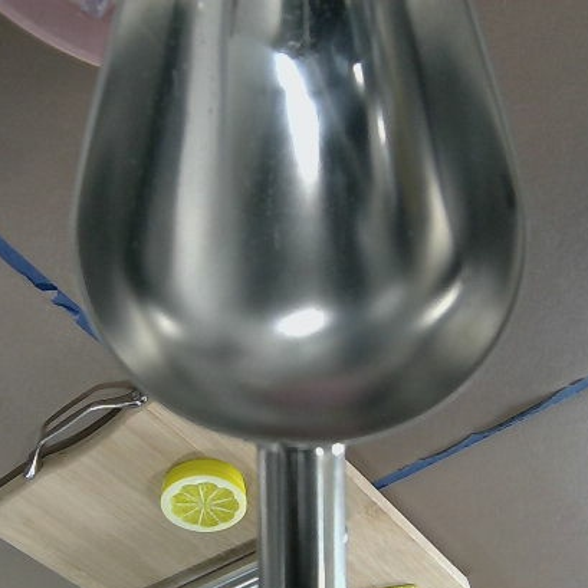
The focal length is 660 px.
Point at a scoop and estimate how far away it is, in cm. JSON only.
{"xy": [301, 237], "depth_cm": 9.3}
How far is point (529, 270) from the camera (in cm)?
39.1
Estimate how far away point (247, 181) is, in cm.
9.2
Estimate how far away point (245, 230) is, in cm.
9.3
